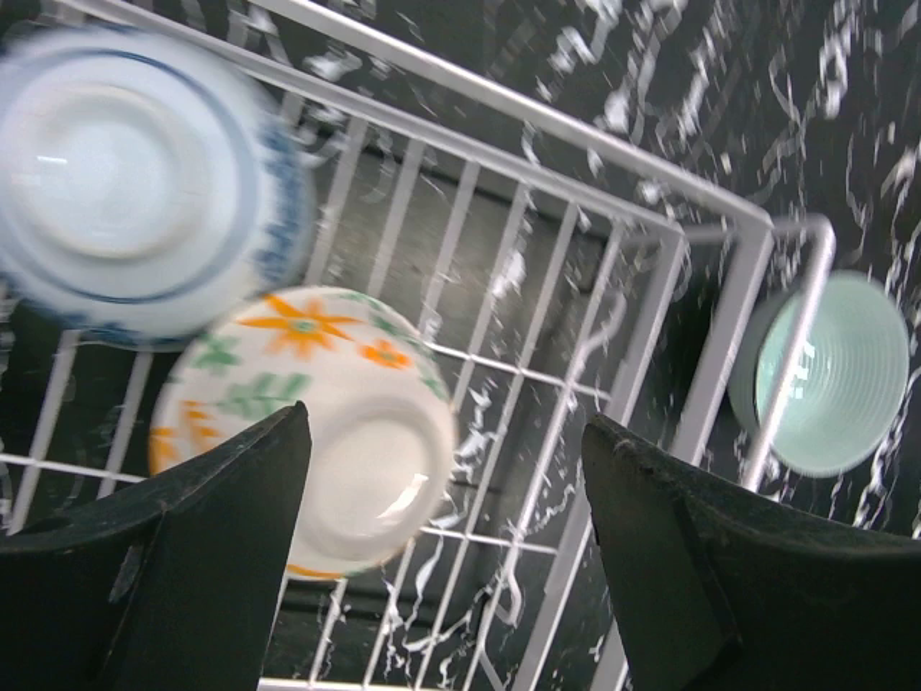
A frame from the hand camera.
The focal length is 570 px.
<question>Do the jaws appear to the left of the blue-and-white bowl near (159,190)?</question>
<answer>no</answer>
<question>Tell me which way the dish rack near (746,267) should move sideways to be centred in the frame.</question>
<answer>left</answer>
